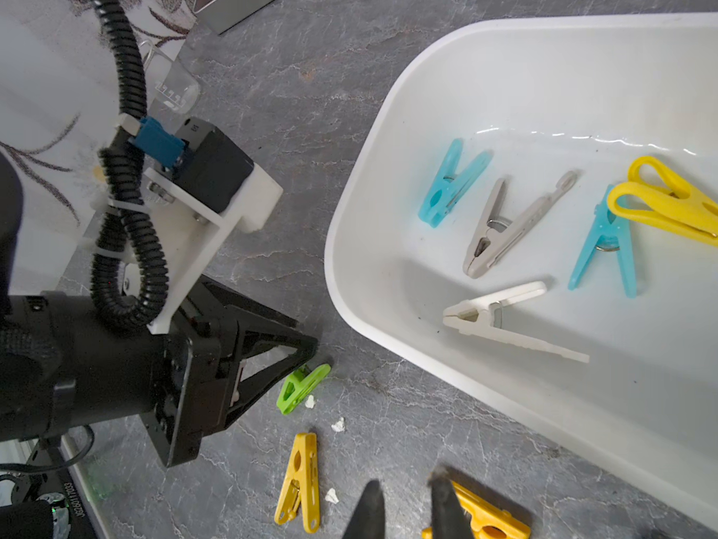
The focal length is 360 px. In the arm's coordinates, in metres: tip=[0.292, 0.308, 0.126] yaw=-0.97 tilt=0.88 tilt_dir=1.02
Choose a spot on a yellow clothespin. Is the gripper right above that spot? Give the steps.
Yellow clothespin: pixel (488, 527)
Where the gripper would land: (495, 465)
Error right in the image ≈ -0.004 m
Error up in the image ≈ -0.027 m
Image right, in the arm's axes = (cos(yaw), sin(yaw)) = (cos(-0.97), sin(-0.97)) = (0.565, -0.825)
Image up, in the arm's axes = (-sin(yaw), cos(yaw)) = (0.825, 0.565)
Move = error right · image right + error up · image up = -0.004 · (0.565, -0.825) + (-0.027) · (0.825, 0.565) = (-0.025, -0.012) m
New position = tip + move = (0.292, 0.308) + (-0.025, -0.012) = (0.267, 0.296) m
Length of the move = √((-0.025)² + (-0.012)²) = 0.028 m
Lined up (within 0.02 m)? 0.028 ≥ 0.02, so no
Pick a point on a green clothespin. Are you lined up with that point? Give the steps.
Green clothespin: pixel (302, 387)
Where the gripper would land: (495, 465)
Error right in the image ≈ -0.127 m
Error up in the image ≈ 0.042 m
Image right, in the arm's axes = (cos(yaw), sin(yaw)) = (cos(-0.97), sin(-0.97)) = (0.565, -0.825)
Image up, in the arm's axes = (-sin(yaw), cos(yaw)) = (0.825, 0.565)
Move = error right · image right + error up · image up = -0.127 · (0.565, -0.825) + 0.042 · (0.825, 0.565) = (-0.037, 0.129) m
New position = tip + move = (0.292, 0.308) + (-0.037, 0.129) = (0.255, 0.437) m
Length of the move = √((-0.037)² + 0.129²) = 0.134 m
Lined up (within 0.02 m)? 0.134 ≥ 0.02, so no
